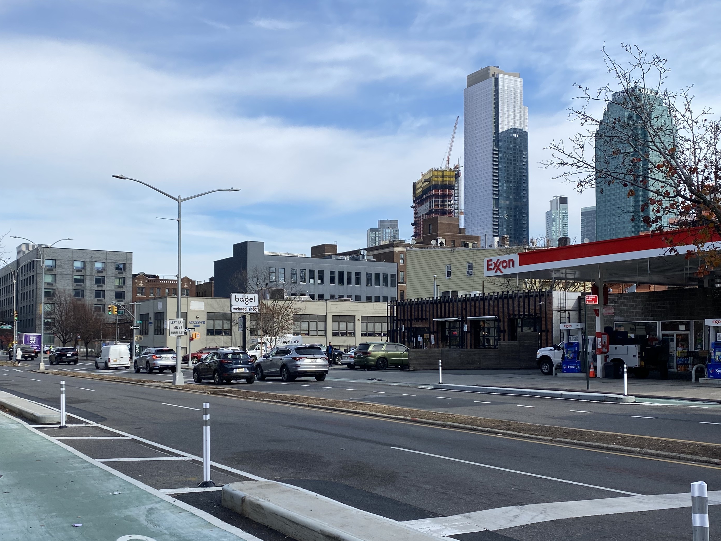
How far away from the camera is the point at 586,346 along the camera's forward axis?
91.6 ft

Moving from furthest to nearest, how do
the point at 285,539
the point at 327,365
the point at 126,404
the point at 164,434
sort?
the point at 327,365 > the point at 126,404 > the point at 164,434 > the point at 285,539

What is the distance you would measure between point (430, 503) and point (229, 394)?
18.4 m

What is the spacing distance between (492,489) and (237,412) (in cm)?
1128

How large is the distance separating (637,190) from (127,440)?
34.9ft

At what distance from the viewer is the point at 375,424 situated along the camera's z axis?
55.2ft

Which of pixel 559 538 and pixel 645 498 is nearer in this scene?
pixel 559 538

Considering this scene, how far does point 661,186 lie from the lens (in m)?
13.6

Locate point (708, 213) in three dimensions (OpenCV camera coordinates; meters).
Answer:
(5.84, -0.94, 12.92)

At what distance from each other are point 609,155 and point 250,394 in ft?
51.8

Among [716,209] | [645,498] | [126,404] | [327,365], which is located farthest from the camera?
[327,365]

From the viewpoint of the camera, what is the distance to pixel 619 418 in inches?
738

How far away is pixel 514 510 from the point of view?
8041 millimetres

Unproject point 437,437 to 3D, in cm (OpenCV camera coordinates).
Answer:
(149, 327, 1445)

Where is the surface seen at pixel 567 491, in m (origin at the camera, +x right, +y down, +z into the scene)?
(2.57, 2.75, 9.25)

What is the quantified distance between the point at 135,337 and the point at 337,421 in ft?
165

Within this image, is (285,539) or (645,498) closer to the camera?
(285,539)

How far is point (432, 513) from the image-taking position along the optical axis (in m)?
7.82

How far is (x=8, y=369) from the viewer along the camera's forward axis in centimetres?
5474

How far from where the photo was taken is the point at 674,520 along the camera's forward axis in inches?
305

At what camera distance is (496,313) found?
183ft

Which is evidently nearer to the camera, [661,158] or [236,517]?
[236,517]

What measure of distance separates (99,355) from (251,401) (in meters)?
44.5
